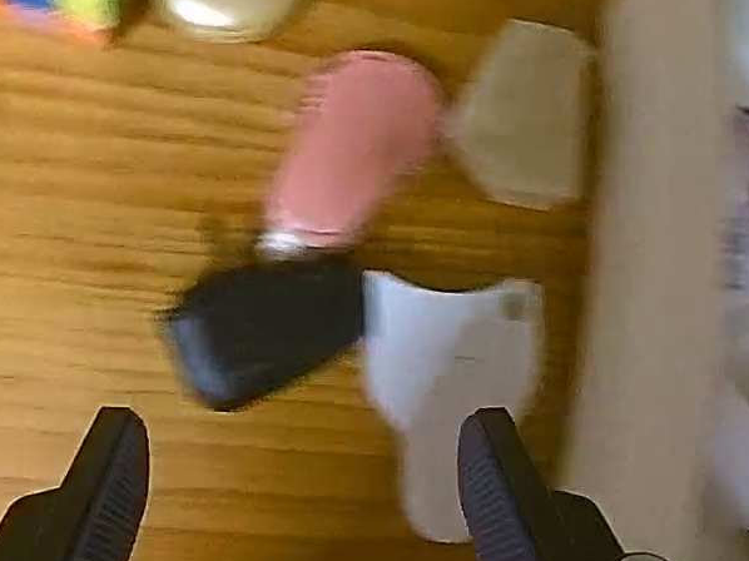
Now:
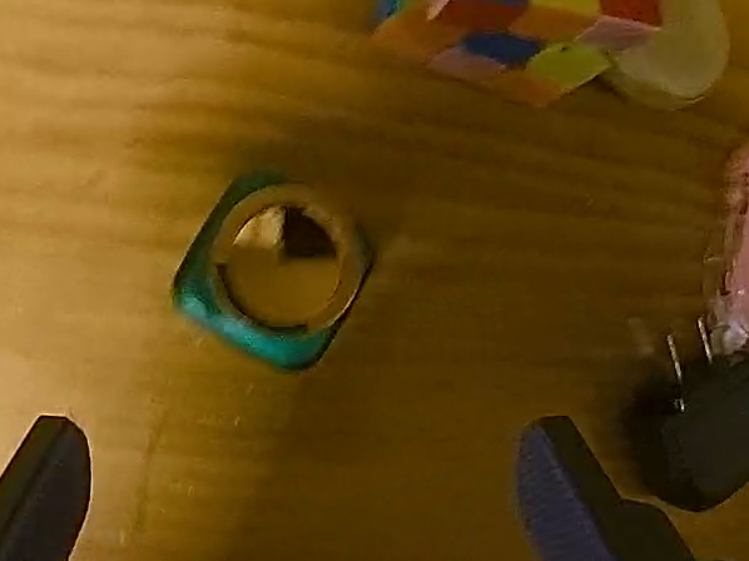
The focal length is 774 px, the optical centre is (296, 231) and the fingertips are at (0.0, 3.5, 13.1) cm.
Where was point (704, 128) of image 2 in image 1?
[283, 59]
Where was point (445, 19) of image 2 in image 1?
out of view
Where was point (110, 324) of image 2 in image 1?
out of view
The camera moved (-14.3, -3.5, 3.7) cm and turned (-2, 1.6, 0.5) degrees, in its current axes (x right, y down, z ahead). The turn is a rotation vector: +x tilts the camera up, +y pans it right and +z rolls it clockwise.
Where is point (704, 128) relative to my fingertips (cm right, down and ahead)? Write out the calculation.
Match in image 1: (283, 59)
Lens distortion: too large to triangulate
Depth ≈ 22.5 cm
Right of the camera ≈ 13.3 cm
Down from the camera ≈ -3.3 cm
From the fingertips = (right, down, depth) - fingertips = (13.3, -3.3, 22.5) - (0.0, 3.5, 13.1) = (13.3, -6.8, 9.4) cm
Is that point where the fingertips would close? no
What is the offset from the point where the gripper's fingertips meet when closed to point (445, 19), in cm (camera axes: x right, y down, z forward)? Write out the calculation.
Match in image 1: out of view, so can't triangulate
Depth ≈ 17.1 cm
Right of the camera ≈ 3.4 cm
Down from the camera ≈ -4.9 cm
From the fingertips = (right, down, depth) - fingertips = (3.4, -4.9, 17.1) - (0.0, 3.5, 13.1) = (3.4, -8.4, 4.0) cm
Is that point where the fingertips would close? no
